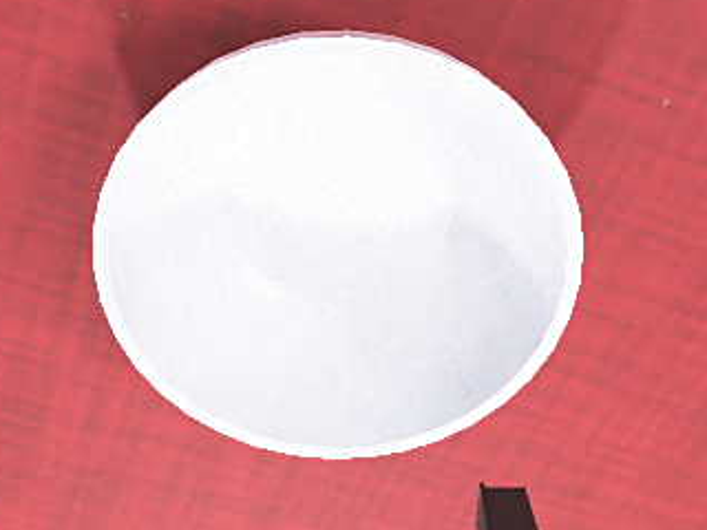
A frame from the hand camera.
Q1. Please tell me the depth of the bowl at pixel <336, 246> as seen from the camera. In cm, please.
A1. About 26.2 cm

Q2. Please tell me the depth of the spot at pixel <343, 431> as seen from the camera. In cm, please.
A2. About 25.8 cm

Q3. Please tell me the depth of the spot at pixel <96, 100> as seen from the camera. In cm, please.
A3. About 24.7 cm

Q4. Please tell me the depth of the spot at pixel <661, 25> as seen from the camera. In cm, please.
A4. About 24.0 cm

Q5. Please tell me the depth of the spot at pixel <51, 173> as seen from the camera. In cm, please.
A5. About 25.6 cm

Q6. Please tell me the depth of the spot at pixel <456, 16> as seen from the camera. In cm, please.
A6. About 23.8 cm

